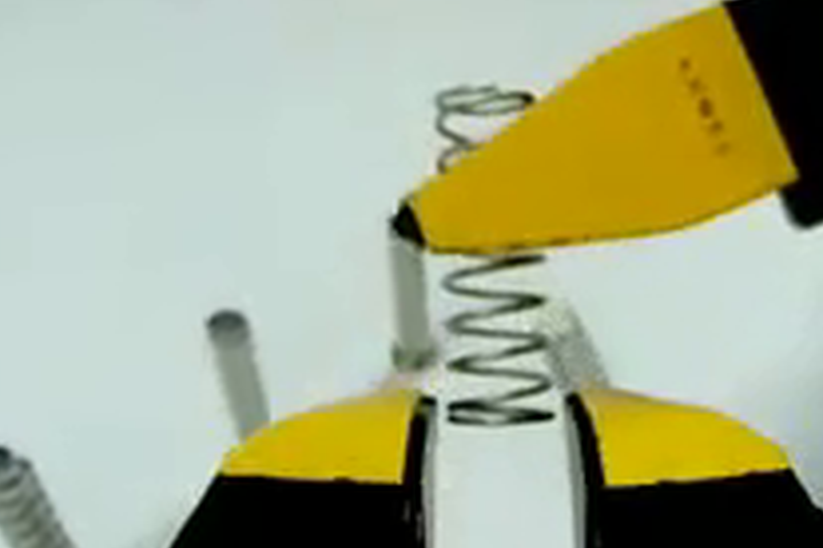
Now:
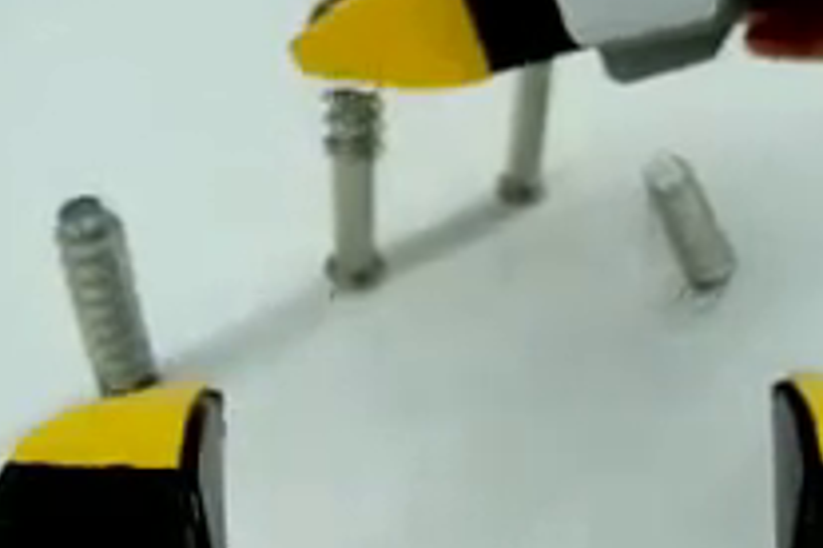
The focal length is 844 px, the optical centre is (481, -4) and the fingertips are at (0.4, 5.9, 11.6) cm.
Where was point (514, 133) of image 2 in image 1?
[398, 305]
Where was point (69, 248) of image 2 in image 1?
out of view
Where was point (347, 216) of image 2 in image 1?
[239, 422]
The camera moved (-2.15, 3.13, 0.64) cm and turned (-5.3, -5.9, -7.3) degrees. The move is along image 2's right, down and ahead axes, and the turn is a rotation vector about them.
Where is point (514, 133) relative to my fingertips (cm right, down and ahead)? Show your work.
Match in image 1: (398, 305)
Lens distortion: too large to triangulate
Depth by eye ≈ 26.3 cm
Right of the camera = (x - centre x) × depth / focal length = (514 - 481) × 26.3 / 844 = 1.0 cm
Down from the camera = (y - centre y) × depth / focal length = (133 - (-4)) × 26.3 / 844 = 4.3 cm
From the fingertips = (right, down, depth) - fingertips = (1.0, 4.3, 26.3) - (0.4, 5.9, 11.6) = (0.6, -1.6, 14.7) cm
Between the fingers? no
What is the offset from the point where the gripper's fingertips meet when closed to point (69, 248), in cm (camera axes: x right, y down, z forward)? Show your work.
Match in image 1: out of view, so can't triangulate
Depth by eye ≈ 15.5 cm
Right of the camera ≈ -8.6 cm
Down from the camera ≈ 5.2 cm
From the fingertips = (right, down, depth) - fingertips = (-8.6, 5.2, 15.5) - (0.4, 5.9, 11.6) = (-9.0, -0.7, 3.9) cm
Between the fingers? no
